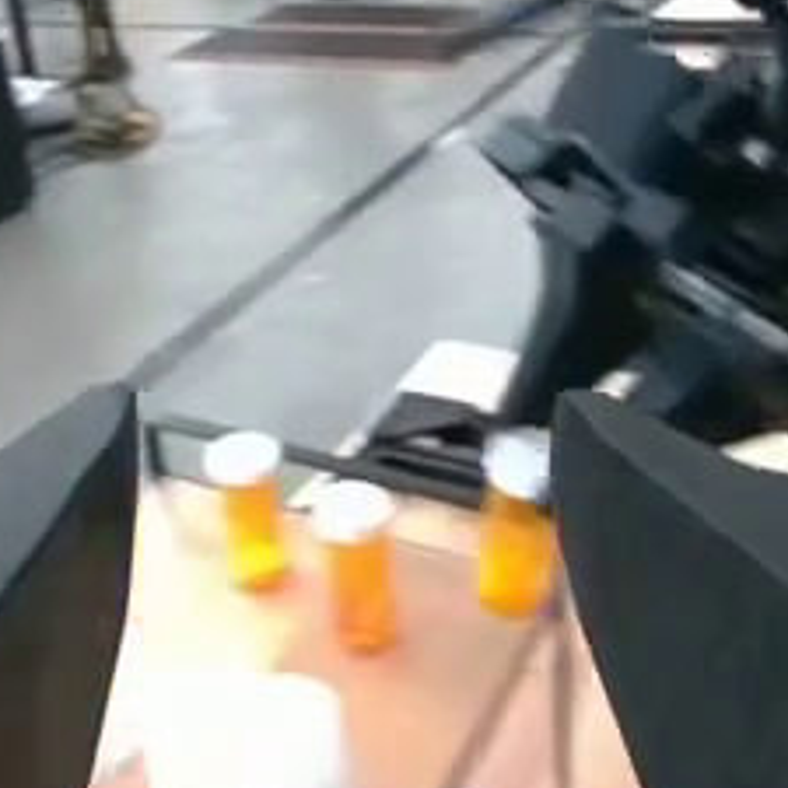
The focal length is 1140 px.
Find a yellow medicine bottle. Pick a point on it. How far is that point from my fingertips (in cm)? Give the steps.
Where the fingertips would meet: pixel (368, 445), depth ≈ 11.0 cm
Yellow medicine bottle: pixel (243, 453), depth ≈ 45.2 cm
Ahead = object depth − fingertip depth = 45.2 − 11.0 = 34.2 cm
Right of the fingertips ≈ -1.8 cm
Down from the fingertips ≈ 6.3 cm
Distance = √(ahead² + right² + down²) = √(34.2² + (-1.8)² + 6.3²) = 34.8 cm
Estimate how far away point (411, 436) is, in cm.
78.8
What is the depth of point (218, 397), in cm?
252.2
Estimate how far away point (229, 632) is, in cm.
44.7
